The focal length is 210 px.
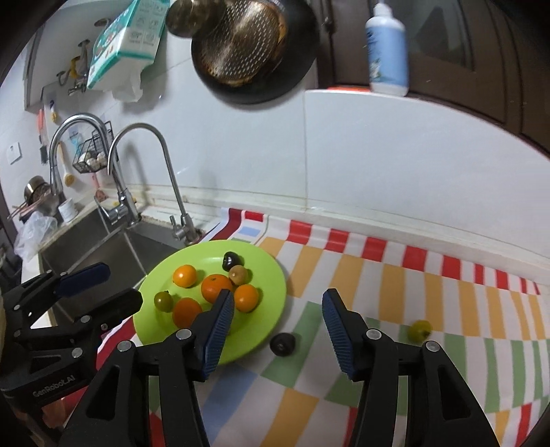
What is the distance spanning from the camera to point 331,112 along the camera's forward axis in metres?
0.26

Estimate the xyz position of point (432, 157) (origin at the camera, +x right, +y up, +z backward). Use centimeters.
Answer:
(22.4, 11.4, -23.1)

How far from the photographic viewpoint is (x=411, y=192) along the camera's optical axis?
277 mm

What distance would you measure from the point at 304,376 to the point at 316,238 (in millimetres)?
233

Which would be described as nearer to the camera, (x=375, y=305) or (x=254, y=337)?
(x=254, y=337)

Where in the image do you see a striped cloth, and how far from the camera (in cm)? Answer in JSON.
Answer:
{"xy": [395, 275], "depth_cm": 28.4}

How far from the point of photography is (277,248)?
0.36 meters

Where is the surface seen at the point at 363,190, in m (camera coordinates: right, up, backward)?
(0.135, 0.074, -0.314)

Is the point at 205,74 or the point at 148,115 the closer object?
the point at 205,74

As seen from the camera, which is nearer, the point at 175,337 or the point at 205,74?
the point at 175,337

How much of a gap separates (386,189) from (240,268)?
0.817ft

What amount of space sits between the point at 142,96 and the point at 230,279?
0.51 metres

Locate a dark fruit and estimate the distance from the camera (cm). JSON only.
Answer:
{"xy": [282, 344], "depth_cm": 19.8}

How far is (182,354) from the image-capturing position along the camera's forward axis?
0.06m

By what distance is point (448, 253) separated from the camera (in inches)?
10.86

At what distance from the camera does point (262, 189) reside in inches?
15.64

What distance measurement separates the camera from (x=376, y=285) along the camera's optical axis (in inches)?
10.79

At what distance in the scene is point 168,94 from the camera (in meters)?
0.34

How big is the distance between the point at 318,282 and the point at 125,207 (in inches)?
21.51
